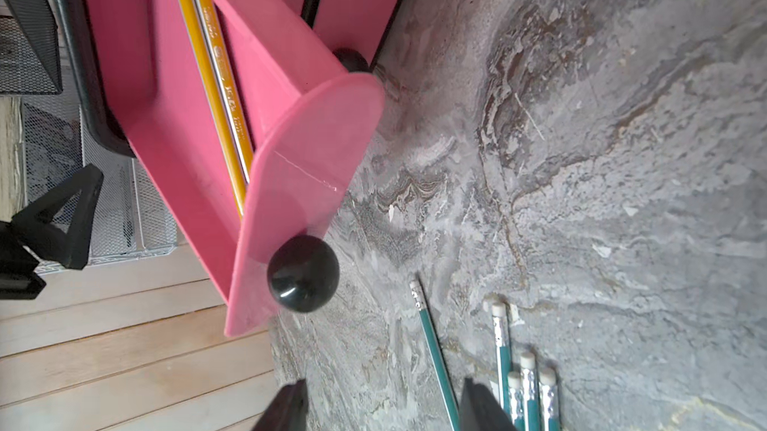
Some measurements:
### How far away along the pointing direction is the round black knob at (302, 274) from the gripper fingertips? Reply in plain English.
58 millimetres along the approach axis.

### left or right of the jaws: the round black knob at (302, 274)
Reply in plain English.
The round black knob at (302, 274)? left.

